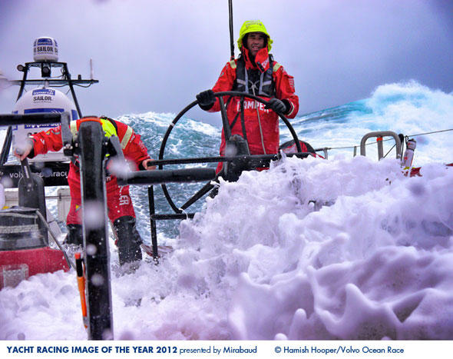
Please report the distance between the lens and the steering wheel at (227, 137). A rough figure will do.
The depth is 453 centimeters.
